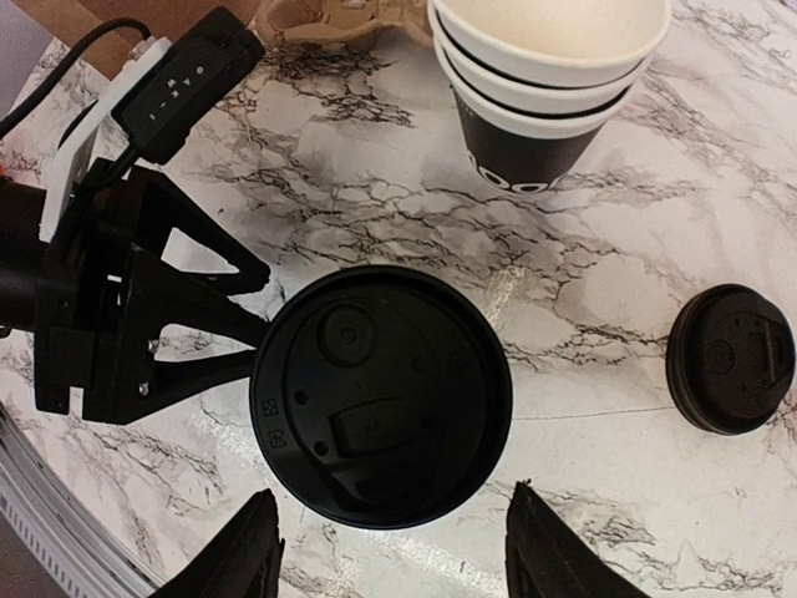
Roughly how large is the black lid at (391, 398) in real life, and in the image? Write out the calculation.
Physical span: about 8.4 cm
Endpoints: (250, 398), (511, 398)
Apparent span = 511 - 250 = 261 px
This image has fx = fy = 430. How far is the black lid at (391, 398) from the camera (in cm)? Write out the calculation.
Depth = focal length * physical span / apparent span = 430 * 8.4 / 261 = 13.8 cm
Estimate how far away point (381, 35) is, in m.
0.28
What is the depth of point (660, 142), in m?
0.23
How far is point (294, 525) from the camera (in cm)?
24.0
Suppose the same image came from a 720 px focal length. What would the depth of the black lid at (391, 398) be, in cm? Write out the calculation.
Depth = focal length * physical span / apparent span = 720 * 8.4 / 261 = 23.2 cm
